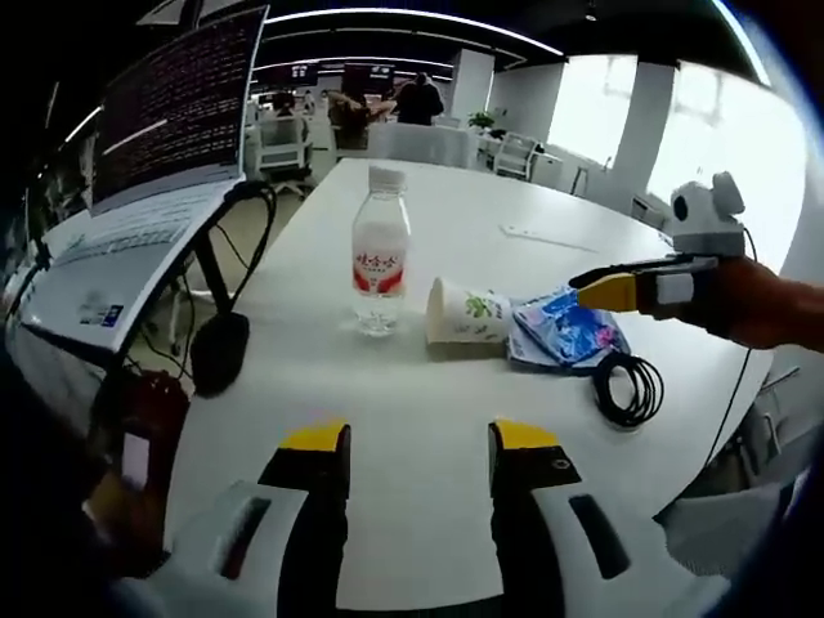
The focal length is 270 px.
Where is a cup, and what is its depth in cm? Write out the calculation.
Location: (461, 316)
Endpoints: (469, 290), (469, 343)
Span in pixels = 343 − 290 = 53 px
Physical span ≈ 5.4 cm
Distance = focal length × physical span / span in pixels = 270 × 5.4 / 53 = 27.5 cm
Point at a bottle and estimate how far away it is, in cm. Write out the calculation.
Location: (381, 222)
Endpoints: (353, 251), (407, 251)
Span in pixels = 407 − 353 = 54 px
Physical span ≈ 4.6 cm
Distance = focal length × physical span / span in pixels = 270 × 4.6 / 54 = 23.0 cm
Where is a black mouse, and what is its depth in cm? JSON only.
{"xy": [219, 346], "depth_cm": 22.3}
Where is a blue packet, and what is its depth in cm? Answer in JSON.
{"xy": [573, 334], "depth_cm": 31.0}
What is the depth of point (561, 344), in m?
0.287
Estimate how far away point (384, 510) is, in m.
0.162
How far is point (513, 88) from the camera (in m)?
3.917
